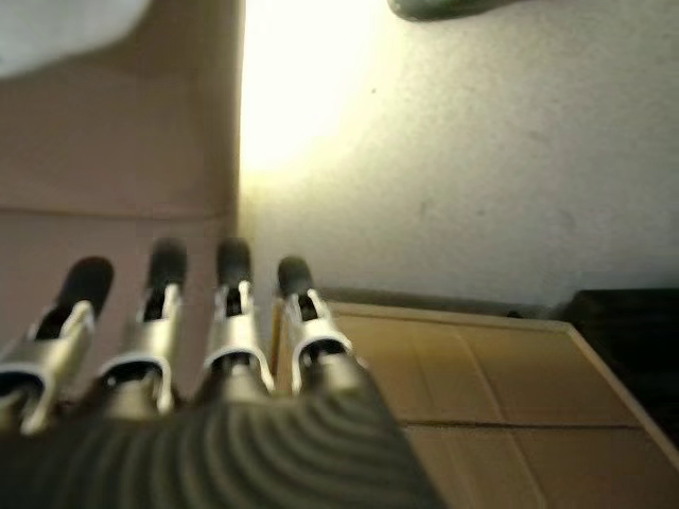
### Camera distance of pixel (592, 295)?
399 mm

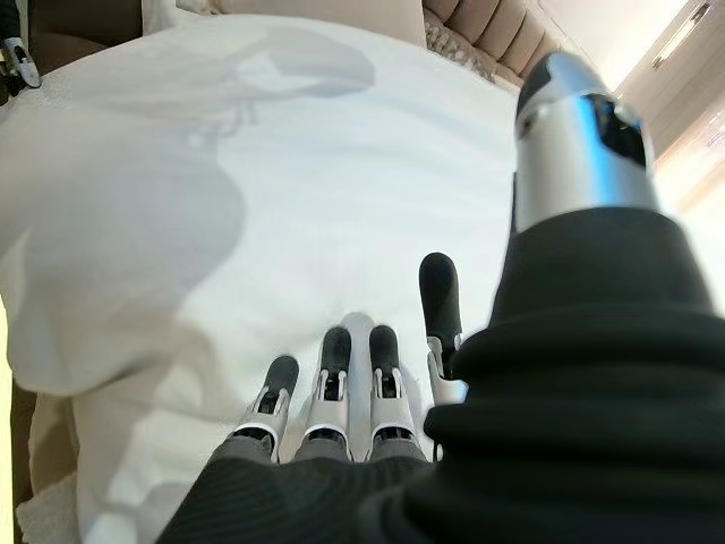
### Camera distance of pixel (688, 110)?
2034 mm

